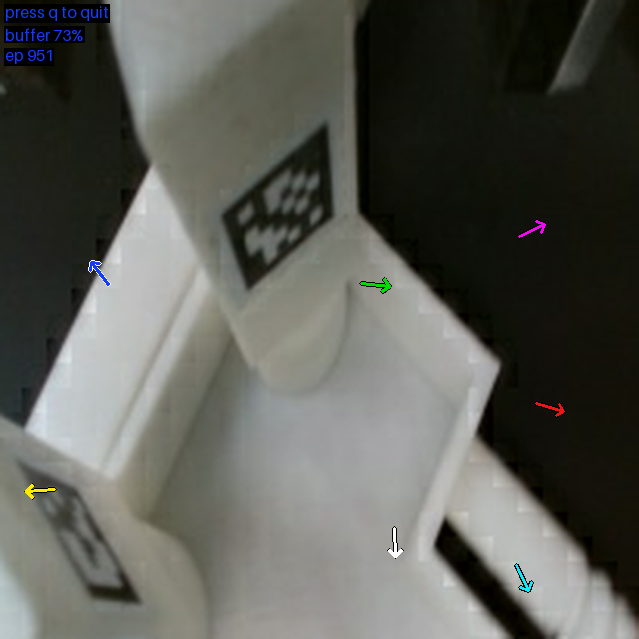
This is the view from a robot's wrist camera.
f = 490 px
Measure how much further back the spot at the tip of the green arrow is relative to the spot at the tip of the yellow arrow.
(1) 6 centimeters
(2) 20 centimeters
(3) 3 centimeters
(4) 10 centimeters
(1)
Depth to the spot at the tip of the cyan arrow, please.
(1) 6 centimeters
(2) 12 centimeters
(2)
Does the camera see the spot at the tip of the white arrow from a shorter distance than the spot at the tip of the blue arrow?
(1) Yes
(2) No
(1)
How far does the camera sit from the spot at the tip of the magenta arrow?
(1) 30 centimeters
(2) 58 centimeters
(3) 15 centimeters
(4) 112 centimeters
(3)
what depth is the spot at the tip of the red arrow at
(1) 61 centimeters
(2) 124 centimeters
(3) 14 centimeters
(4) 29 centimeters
(3)
